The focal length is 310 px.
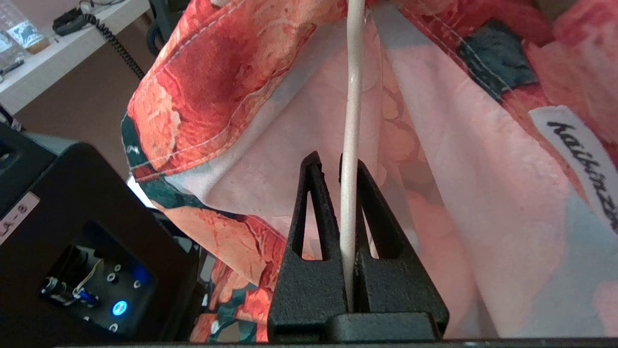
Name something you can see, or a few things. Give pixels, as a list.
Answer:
- hanger [351,120]

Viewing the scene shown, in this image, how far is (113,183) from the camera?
258 millimetres

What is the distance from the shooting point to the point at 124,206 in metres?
0.27

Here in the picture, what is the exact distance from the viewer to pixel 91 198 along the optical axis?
240mm

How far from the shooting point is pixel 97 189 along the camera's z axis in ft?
0.80
